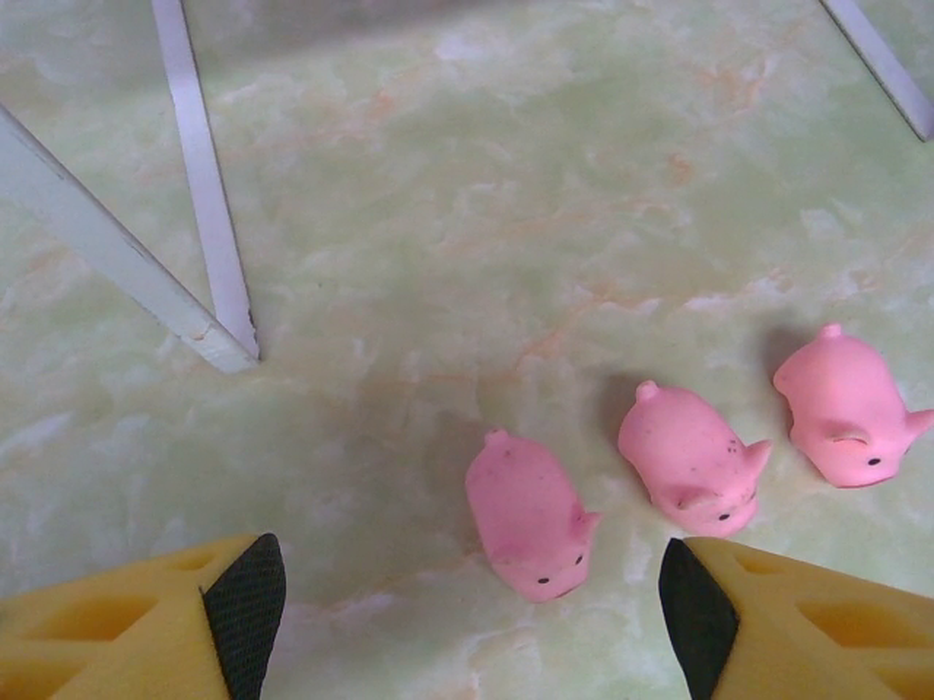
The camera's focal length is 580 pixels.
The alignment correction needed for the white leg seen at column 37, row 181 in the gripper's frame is 77 mm to the left and 50 mm up.
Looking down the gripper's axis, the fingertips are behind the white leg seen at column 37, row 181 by 31 mm.
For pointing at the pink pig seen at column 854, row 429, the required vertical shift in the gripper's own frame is down.
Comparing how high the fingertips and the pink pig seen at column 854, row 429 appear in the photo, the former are lower.
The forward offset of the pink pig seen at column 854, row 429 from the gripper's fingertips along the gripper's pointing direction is 65 mm.
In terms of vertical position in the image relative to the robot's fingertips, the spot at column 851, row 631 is further down.
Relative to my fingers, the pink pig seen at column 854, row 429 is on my right.
